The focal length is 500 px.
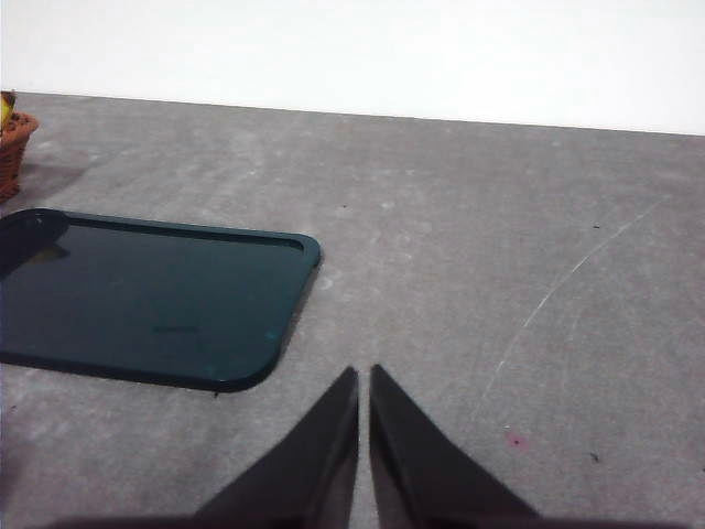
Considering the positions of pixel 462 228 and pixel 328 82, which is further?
pixel 328 82

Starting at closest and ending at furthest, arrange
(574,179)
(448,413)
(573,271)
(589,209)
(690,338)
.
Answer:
1. (448,413)
2. (690,338)
3. (573,271)
4. (589,209)
5. (574,179)

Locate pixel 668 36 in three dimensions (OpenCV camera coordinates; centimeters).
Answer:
(36.8, -27.2, 59.6)

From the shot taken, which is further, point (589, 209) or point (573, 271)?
point (589, 209)

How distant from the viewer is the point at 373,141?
2.005 ft

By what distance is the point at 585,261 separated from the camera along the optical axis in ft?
1.279

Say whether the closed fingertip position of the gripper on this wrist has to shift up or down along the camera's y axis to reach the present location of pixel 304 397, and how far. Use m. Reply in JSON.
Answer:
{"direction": "down", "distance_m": 0.043}

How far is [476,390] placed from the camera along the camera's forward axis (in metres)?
0.276

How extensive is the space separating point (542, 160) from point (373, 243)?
27.3cm

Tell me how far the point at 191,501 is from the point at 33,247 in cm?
27.2

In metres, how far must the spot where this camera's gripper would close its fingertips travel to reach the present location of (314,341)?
0.188

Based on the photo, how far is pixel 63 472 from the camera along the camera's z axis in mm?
229

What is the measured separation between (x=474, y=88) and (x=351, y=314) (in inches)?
17.81

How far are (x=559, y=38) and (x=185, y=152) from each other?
1.543 ft

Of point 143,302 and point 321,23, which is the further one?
point 321,23

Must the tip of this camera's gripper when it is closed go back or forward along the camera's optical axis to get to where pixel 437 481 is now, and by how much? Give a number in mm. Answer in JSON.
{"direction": "back", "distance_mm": 50}

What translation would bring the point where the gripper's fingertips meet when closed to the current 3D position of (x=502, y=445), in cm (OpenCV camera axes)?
(6.9, 6.1, 12.3)

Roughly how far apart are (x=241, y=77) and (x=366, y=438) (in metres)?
0.595

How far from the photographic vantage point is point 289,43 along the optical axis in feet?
2.181

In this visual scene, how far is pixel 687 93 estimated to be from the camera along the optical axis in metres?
0.625

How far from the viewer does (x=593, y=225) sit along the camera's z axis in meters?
0.442

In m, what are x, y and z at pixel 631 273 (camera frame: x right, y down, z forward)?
(0.204, 0.008, 0.378)

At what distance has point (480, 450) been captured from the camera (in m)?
0.243

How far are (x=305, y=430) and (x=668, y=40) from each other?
2.301ft

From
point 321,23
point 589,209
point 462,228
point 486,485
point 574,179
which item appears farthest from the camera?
point 321,23

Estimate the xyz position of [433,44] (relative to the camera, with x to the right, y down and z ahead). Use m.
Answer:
(0.093, -0.280, 0.640)

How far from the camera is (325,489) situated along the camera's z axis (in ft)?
0.249
